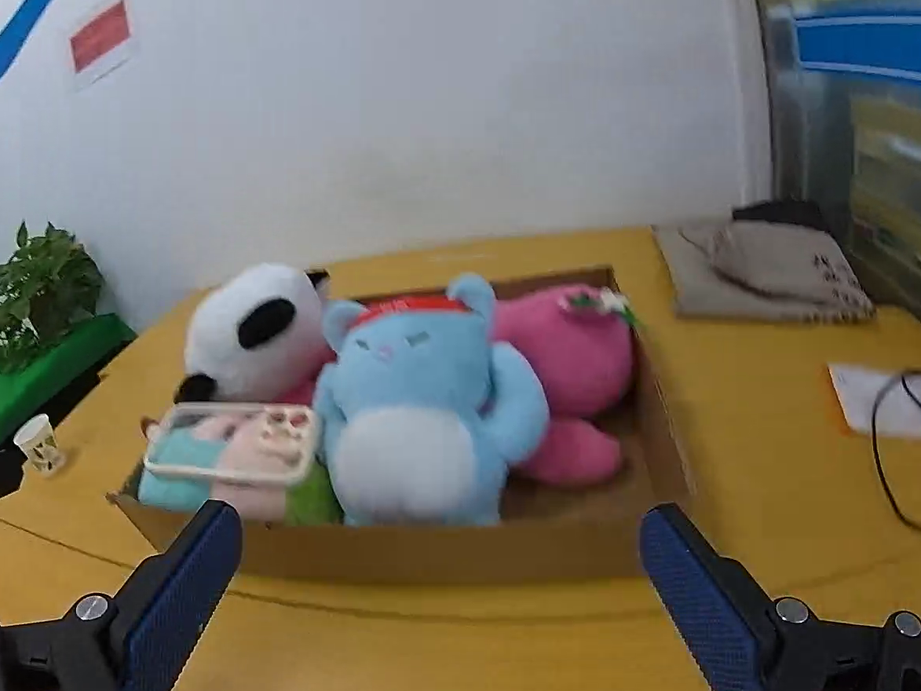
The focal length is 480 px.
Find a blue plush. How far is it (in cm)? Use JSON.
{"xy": [428, 412], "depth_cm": 31.1}
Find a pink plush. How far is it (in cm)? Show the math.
Position in the image: (580, 352)
Endpoints: (553, 288), (589, 484)
Size in the image = √((589 − 553)² + (484 − 288)²) = 199 px
True size ≈ 16.4 cm
Depth = focal length × true size ÷ size in the image = 480 × 16.4 ÷ 199 = 39.6 cm
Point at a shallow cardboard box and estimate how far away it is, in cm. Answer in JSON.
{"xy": [554, 533], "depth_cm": 26.3}
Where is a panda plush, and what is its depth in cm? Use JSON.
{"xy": [257, 345], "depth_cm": 39.0}
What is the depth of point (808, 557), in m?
0.248
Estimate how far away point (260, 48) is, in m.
0.734
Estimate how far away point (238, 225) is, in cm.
95.2
